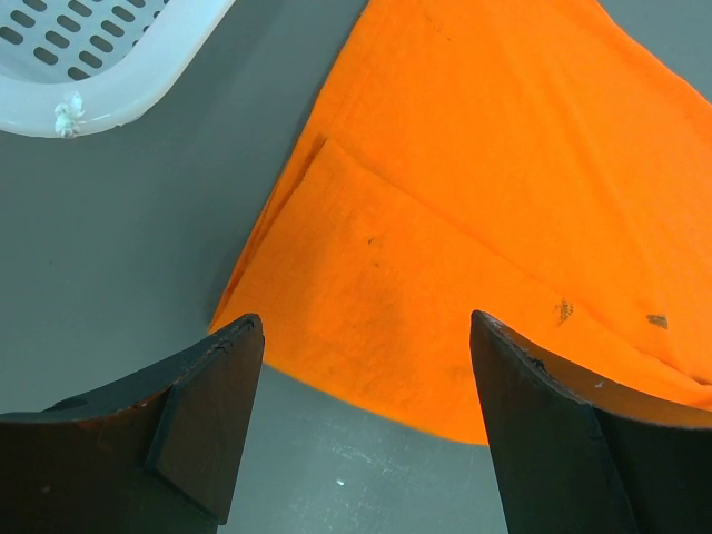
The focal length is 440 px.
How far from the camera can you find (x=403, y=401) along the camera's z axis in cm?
24.2

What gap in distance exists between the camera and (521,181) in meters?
0.282

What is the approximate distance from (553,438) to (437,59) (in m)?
0.248

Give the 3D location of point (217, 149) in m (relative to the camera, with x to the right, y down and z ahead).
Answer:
(-0.076, -0.062, 0.227)

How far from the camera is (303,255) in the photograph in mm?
232

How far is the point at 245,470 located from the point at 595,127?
314 millimetres

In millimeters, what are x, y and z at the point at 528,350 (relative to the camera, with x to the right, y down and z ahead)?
(41, 20, 105)

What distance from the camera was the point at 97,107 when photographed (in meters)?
0.115

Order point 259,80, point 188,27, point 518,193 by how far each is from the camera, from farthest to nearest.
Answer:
1. point 518,193
2. point 259,80
3. point 188,27

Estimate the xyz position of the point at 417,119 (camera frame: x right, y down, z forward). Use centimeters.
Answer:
(3.4, -9.0, 26.2)

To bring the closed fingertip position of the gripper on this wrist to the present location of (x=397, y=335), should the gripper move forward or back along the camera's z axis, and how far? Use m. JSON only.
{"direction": "forward", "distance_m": 0.094}

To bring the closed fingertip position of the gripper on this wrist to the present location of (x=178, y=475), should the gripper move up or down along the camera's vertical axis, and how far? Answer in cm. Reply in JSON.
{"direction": "down", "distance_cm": 2.2}

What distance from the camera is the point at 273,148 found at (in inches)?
9.31

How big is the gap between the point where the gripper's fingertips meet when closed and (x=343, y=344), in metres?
0.089

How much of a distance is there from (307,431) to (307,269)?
0.086 meters

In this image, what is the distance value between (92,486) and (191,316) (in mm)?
164

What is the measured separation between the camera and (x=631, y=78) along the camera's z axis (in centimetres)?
31.8

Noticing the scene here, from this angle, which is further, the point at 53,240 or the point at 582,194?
the point at 582,194

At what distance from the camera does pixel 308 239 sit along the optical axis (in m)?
0.234

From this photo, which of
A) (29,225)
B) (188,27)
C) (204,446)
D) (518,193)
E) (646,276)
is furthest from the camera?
(646,276)

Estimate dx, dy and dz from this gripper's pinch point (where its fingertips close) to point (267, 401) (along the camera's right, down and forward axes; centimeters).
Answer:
(-5.0, 5.1, 7.8)

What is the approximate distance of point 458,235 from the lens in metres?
0.262

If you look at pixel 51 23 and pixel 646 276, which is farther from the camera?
pixel 646 276

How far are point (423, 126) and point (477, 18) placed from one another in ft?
0.289

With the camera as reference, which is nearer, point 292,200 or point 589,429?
point 589,429

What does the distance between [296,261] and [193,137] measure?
84 millimetres

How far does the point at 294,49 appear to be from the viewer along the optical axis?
244mm
